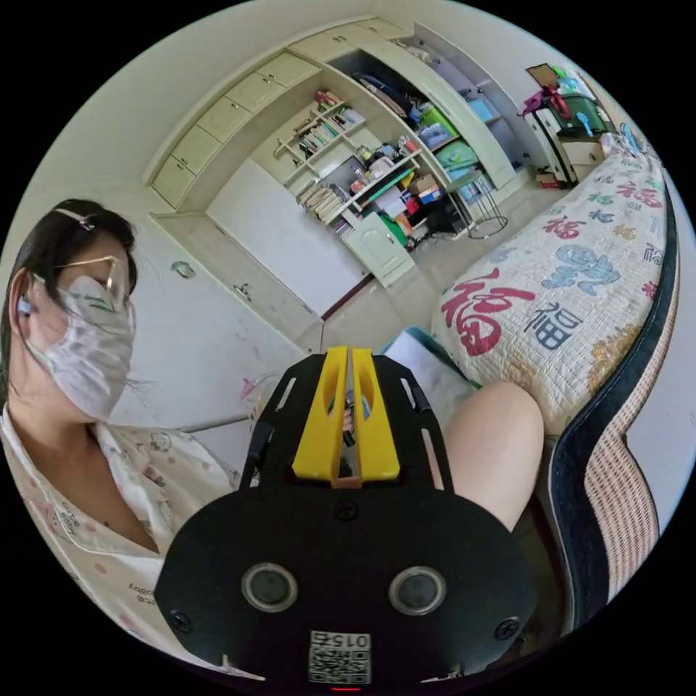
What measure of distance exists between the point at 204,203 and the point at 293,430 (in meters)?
3.776

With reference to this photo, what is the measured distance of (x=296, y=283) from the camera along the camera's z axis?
3246 mm

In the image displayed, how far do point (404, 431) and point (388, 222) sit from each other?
3.037m

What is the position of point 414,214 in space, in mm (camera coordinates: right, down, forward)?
(998, -2083, 2534)

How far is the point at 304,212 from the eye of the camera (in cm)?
259.4

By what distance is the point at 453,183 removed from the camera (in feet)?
5.643

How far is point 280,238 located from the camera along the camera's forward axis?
2.777 meters

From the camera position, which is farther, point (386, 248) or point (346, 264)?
point (346, 264)

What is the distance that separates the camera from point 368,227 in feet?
7.607

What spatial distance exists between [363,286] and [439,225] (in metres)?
1.581

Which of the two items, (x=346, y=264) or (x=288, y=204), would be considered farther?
(x=346, y=264)

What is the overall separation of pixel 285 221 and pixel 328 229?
26.22 inches

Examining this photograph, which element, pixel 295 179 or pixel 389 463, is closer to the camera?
pixel 389 463

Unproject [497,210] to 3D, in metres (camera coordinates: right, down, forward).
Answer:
(2.010, -1.921, 1.877)

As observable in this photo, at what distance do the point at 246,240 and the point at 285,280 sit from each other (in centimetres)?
92.5

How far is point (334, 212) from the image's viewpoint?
2.253 m

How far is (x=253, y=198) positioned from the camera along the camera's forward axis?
235.1 centimetres

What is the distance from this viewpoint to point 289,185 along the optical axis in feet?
7.589

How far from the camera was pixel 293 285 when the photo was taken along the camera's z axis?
3248mm

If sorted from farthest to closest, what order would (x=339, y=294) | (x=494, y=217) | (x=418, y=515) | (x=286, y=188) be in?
(x=339, y=294) → (x=286, y=188) → (x=494, y=217) → (x=418, y=515)

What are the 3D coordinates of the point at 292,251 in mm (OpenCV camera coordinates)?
(-858, -1621, 2934)

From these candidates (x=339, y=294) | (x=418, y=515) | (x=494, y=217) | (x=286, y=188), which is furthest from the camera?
(x=339, y=294)

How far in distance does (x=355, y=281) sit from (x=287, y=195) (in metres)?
1.759
